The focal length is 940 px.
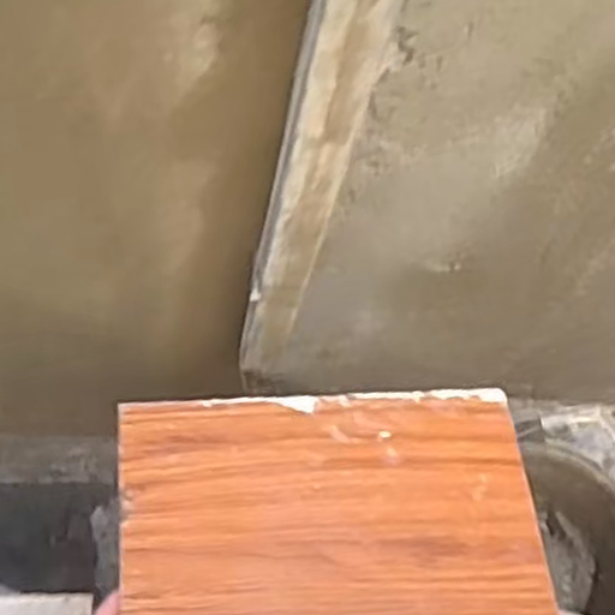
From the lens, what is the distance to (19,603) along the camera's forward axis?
78.9cm

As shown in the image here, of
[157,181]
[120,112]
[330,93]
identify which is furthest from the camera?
[157,181]

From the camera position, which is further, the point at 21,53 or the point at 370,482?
the point at 370,482

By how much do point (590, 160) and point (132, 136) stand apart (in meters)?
0.411

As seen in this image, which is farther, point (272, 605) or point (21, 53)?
point (272, 605)

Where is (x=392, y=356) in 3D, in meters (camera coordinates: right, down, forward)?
(0.107, 0.064, 1.248)

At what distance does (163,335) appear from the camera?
0.969 meters

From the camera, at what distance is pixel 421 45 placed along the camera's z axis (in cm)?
67.0

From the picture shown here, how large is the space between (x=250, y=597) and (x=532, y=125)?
428 mm

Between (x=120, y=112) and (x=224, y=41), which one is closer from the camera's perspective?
(x=224, y=41)

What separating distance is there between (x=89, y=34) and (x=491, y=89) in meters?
0.338

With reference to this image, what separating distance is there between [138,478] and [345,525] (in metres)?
0.143

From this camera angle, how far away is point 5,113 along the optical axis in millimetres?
568

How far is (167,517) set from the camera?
0.624 meters

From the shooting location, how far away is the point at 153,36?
507mm

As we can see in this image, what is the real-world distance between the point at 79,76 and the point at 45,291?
35.5cm

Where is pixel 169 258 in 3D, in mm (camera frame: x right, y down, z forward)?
(-115, -41, 776)

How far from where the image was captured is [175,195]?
67.3 centimetres

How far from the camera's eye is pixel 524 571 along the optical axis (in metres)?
0.633

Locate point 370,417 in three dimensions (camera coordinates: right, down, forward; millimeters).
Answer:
(44, 79, 689)

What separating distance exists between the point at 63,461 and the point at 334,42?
3.300ft

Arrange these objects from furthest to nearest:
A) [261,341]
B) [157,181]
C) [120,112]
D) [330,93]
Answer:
1. [261,341]
2. [157,181]
3. [120,112]
4. [330,93]

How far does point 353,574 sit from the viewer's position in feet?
2.038
